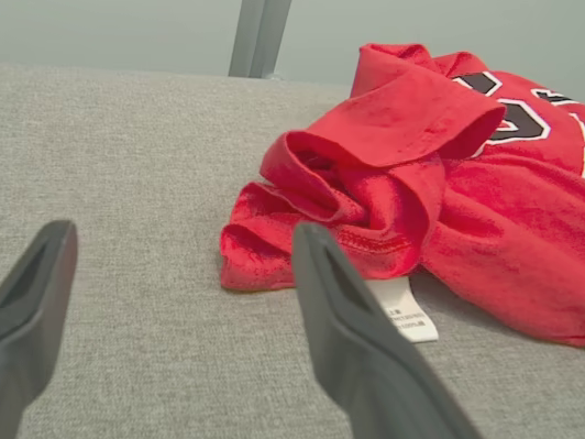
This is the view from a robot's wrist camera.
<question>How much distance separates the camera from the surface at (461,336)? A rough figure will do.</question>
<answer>24 cm.</answer>
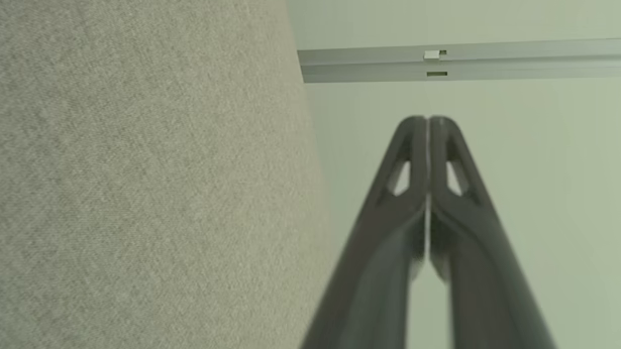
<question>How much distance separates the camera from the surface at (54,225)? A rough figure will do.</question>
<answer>21 cm.</answer>
